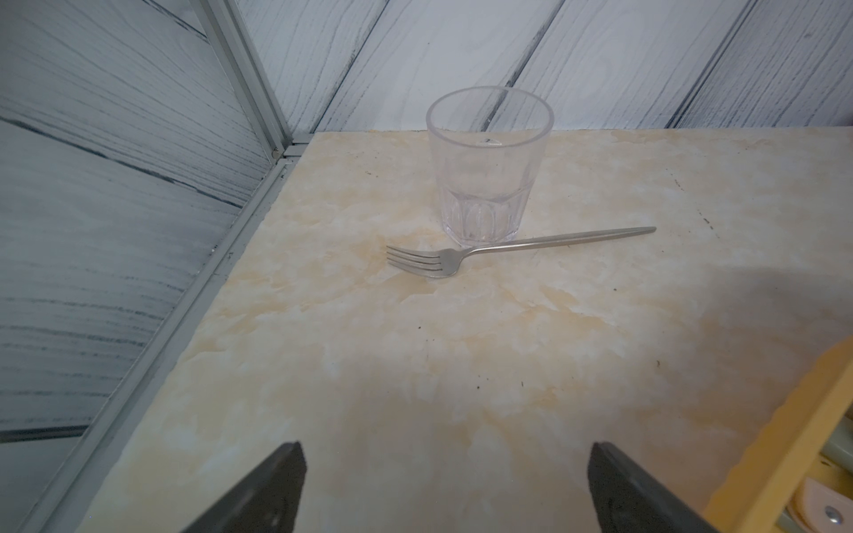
> I'd like the distance from the camera to the fork. (in cm) Number only.
23.1
> How far do I shift left or right to line up with the fork, in cm?
right 0.5
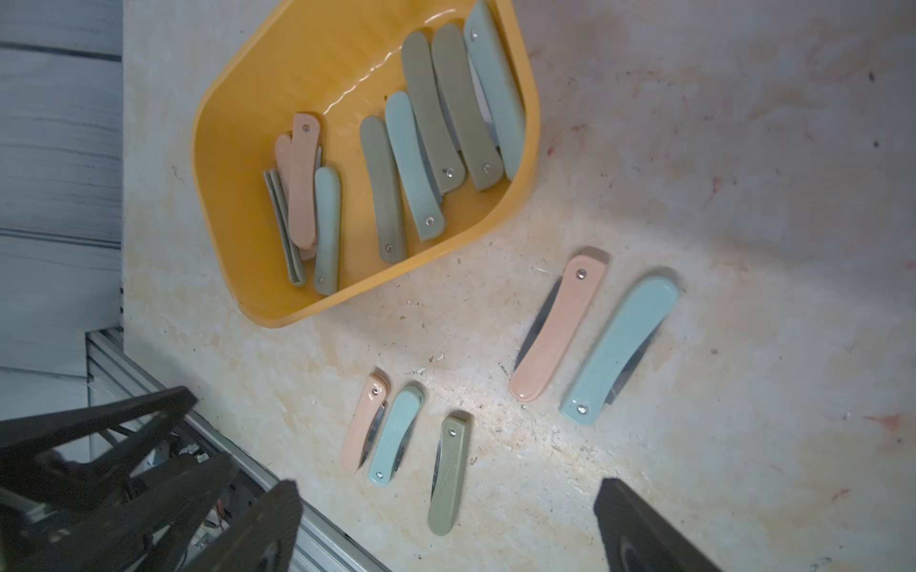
> I'd like the distance from the camera to the pale blue knife at (615,356). (in cm) Number only.
19.1
> How far do I shift left or right to line up with the pale blue knife at (615,356), in cm?
right 9.6
